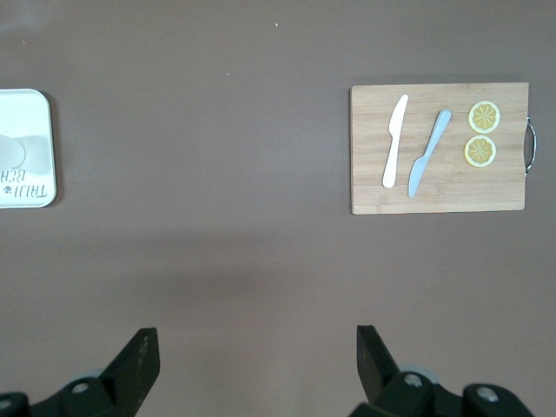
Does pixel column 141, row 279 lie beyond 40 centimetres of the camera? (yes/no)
Yes.
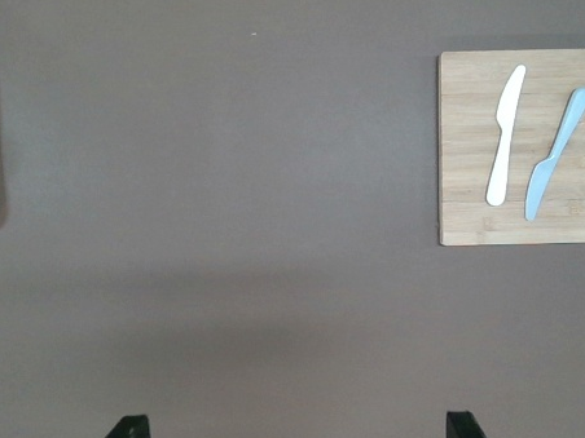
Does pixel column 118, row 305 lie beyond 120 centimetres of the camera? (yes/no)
No.
